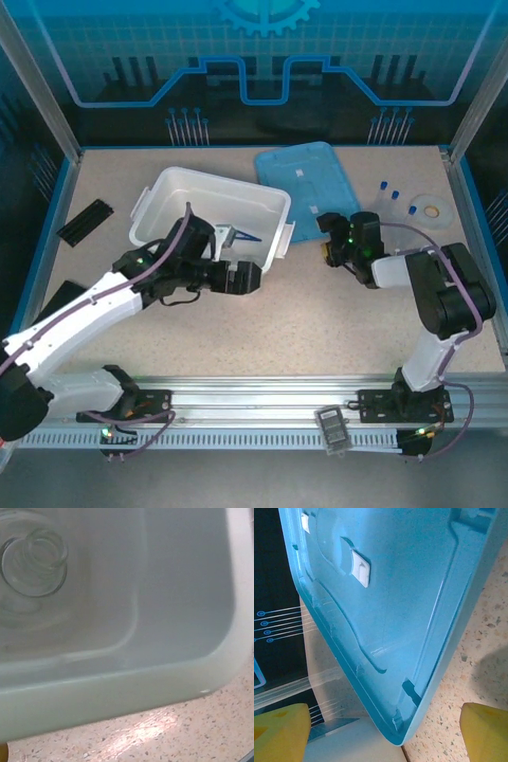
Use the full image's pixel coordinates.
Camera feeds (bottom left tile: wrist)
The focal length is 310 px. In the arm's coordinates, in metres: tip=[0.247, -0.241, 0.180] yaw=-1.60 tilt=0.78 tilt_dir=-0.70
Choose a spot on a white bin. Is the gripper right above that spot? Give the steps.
White bin: at (238, 601)
Where the gripper would land: (45, 696)
Gap right in the image: about 0.033 m
Gap up in the image: about 0.047 m
Image right, in the arm's axes = (cos(yaw), sin(yaw)) = (cos(-1.60), sin(-1.60)) = (-0.029, -1.000)
Image up, in the arm's axes = (-sin(yaw), cos(yaw)) = (1.000, -0.029)
Move = gap right * image right + gap up * image up = 0.033 * (-0.029, -1.000) + 0.047 * (1.000, -0.029) = (0.046, -0.034) m
Target = tip + move = (0.247, -0.241) + (0.046, -0.034) = (0.293, -0.275) m
Distance to move = sqrt(0.046^2 + (-0.034)^2) = 0.057 m
Lined up (within 0.02 m)? 0.057 >= 0.02, so no
